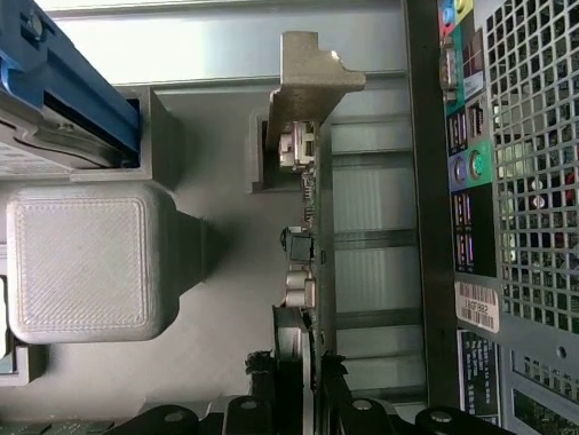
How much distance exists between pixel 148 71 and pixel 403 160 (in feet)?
0.444

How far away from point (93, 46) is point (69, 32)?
1.4 centimetres

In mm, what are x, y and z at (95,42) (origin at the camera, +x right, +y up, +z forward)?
(-98, 88, 226)

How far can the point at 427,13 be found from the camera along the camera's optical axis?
217 mm

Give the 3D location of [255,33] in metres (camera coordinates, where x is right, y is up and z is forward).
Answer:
(-0.017, 0.092, 0.229)

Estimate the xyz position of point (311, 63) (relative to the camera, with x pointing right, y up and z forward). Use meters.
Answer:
(0.005, 0.034, 0.102)

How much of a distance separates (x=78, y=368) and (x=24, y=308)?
0.155m

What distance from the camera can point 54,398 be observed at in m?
0.208

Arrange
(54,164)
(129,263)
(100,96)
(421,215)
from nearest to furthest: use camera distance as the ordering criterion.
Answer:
1. (129,263)
2. (100,96)
3. (54,164)
4. (421,215)

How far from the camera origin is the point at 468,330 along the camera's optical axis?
0.685 ft

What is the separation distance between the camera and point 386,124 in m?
0.230

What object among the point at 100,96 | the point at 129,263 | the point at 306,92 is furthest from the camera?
the point at 100,96

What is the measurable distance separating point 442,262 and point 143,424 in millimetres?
157

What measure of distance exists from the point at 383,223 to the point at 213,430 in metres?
0.150

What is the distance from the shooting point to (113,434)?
9.0 cm

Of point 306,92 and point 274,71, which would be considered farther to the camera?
point 274,71

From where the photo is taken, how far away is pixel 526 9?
0.152 meters

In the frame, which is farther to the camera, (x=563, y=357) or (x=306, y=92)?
(x=563, y=357)

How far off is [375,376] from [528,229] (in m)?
0.109

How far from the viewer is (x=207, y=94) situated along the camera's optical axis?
0.727ft

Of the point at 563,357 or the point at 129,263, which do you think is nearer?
the point at 129,263

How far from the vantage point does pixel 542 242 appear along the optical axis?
0.482 feet

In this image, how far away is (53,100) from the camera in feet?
0.366
